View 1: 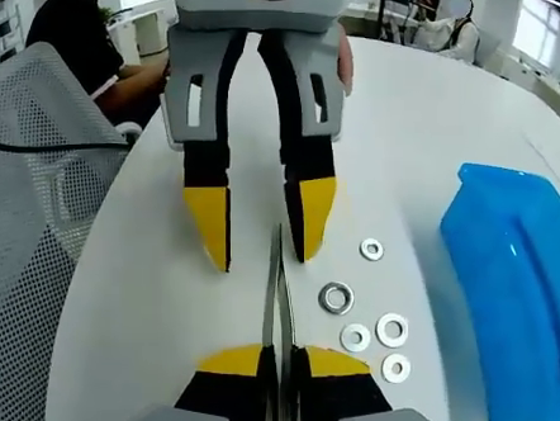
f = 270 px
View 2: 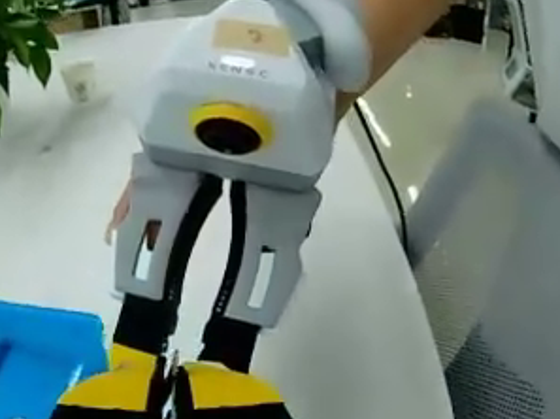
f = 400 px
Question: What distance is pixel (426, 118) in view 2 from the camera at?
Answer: Around 2.533 m.

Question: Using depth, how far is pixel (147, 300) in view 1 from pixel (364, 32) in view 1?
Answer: Around 2.420 m.

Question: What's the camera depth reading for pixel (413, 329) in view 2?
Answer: Around 0.311 m.

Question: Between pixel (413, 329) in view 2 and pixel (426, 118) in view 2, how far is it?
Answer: Around 2.496 m.

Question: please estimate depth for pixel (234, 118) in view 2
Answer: Around 0.121 m.

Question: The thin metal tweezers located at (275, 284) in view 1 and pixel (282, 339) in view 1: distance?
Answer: Around 0.031 m.

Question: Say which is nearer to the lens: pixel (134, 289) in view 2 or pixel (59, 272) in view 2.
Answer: Pixel (134, 289) in view 2.

